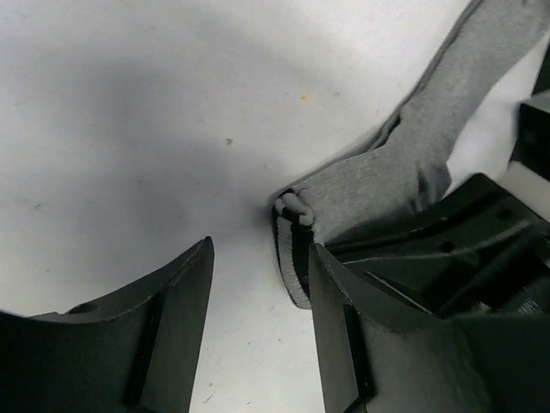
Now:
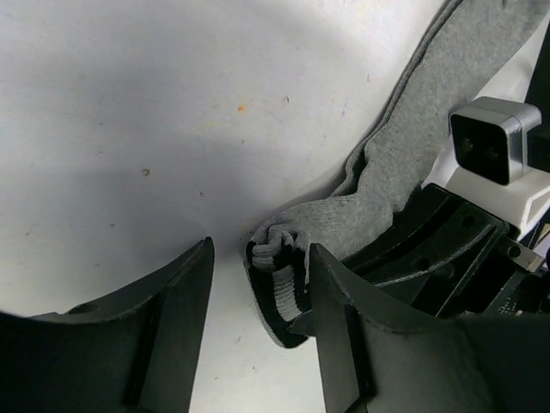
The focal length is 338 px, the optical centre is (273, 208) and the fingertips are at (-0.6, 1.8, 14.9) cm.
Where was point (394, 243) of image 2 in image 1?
[423, 224]
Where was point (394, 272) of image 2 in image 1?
[416, 249]
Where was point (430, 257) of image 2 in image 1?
[455, 242]
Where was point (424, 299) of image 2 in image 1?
[441, 283]
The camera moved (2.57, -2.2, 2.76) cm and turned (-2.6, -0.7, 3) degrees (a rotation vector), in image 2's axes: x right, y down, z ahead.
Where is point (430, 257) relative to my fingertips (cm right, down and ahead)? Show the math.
In image 1: (455, 242)
Lens distortion: small
With the camera's turn undone = (455, 242) rotated by (2.6, 0.7, -3) degrees = (461, 217)
Disparity in y = 217 - 257 = -40 px
Pixels from centre = 217 - 208 = 9 px
Depth = (focal length * move down - pixels from centre * move ahead) / disparity = (338 * (-2.2) - 9 * 2.76) / (-40) = (-743.6 - 24.84) / (-40) = -768.44 / (-40) = 19.2 cm
Right of the camera = (x - centre x) * depth / focal length = (430 - 273) * 19.2 / 338 = 8.9 cm
Down from the camera = (y - centre y) * depth / focal length = (257 - 208) * 19.2 / 338 = 2.8 cm
Offset = (right, down, depth) - fingertips = (8.9, 2.8, 19.2) - (-0.6, 1.8, 14.9) = (9.5, 1.0, 4.3) cm
Is that point where the fingertips would close? no
